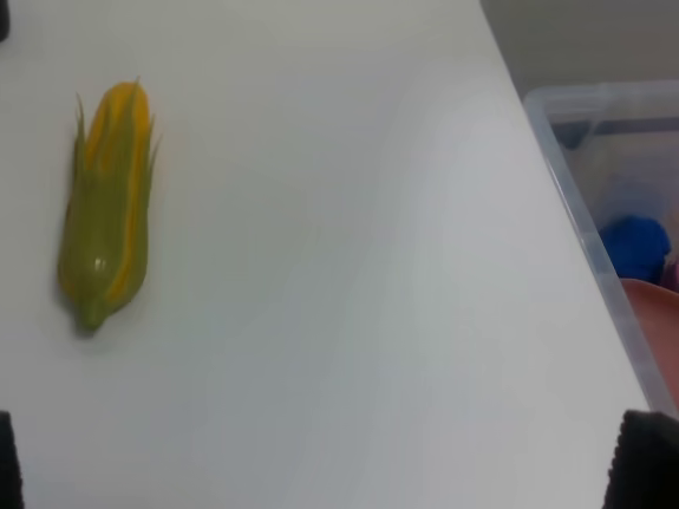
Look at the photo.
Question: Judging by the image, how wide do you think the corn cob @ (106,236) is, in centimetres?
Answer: about 4.7 centimetres

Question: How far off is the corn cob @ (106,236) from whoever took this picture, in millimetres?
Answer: about 414 millimetres

